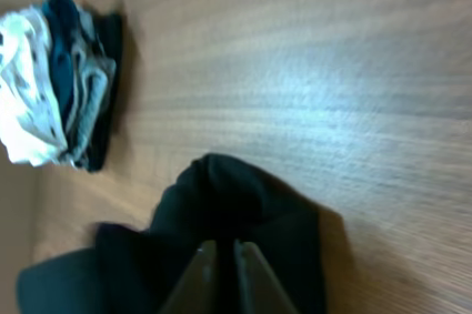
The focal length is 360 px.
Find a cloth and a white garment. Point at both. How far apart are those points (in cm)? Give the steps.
Cloth: pixel (227, 204), depth ≈ 31.1 cm
White garment: pixel (29, 121), depth ≈ 48.3 cm
Offset across the image ≈ 28.0 cm
Depth offset = 48.3 - 31.1 = 17.2 cm
Distance = √(offset across the image² + depth offset²) = √(28.0² + 17.2²) = 32.9 cm
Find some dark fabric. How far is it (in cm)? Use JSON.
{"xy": [58, 8], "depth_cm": 51.2}
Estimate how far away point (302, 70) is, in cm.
28.1
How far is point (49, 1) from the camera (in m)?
0.512
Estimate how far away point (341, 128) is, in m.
0.252
